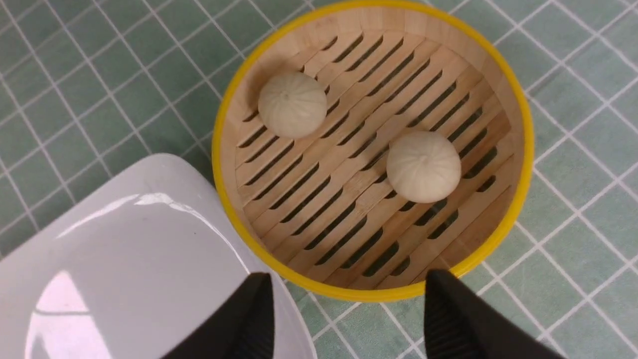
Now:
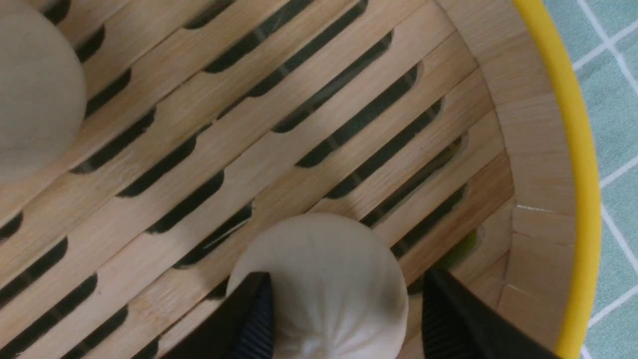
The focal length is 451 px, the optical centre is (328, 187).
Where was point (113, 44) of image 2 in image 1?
[333, 90]
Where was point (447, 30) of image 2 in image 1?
[466, 65]
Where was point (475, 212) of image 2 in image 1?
[491, 136]
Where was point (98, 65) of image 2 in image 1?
[328, 98]
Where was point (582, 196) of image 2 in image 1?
[526, 110]
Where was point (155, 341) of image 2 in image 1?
[355, 201]
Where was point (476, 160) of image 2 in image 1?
[488, 115]
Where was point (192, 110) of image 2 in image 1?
[362, 111]
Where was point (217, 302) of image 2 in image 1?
[378, 183]
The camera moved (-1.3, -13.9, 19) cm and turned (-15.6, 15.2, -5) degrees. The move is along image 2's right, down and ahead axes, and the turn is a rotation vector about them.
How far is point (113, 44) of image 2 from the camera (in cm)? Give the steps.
Same point in image 1: (333, 90)
Lens distortion: small
Corrected for the turn = (333, 90) rotated by (15.6, -15.2, 5) degrees = (220, -61)
Parallax in x = 220 - 113 = 107 px
Pixels from centre = 220 - 328 = -108 px
Depth = (focal length × move right - pixels from centre × move ahead) / parallax = (451 × (-1.3) - (-108) × 19) / 107 = (-586.3 - (-2052)) / 107 = 1465.7 / 107 = 13.7 cm
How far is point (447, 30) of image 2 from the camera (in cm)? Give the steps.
Same point in image 1: (466, 65)
Lens distortion: small
Corrected for the turn = (466, 65) rotated by (15.6, -15.2, 5) degrees = (366, -62)
Parallax in y = -62 - 30 = -92 px
Pixels from centre = -62 - 187 = -249 px
Depth = (focal length × move down - pixels from centre × move ahead) / parallax = (451 × (-13.9) - (-249) × 19) / (-92) = (-6268.9 - (-4731)) / (-92) = -1537.9 / (-92) = 16.7 cm
